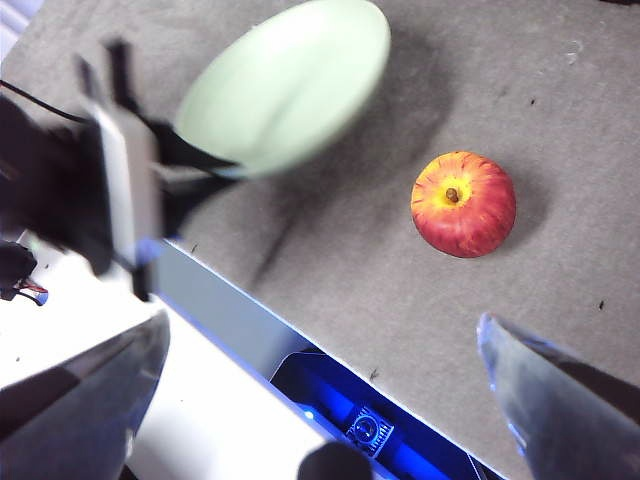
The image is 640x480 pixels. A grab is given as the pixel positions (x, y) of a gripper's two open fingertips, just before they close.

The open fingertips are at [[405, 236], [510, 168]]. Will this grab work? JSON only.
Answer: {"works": true}

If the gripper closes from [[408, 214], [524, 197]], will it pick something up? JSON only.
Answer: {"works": true}

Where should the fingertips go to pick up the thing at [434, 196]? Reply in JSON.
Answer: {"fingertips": [[403, 229], [529, 191]]}

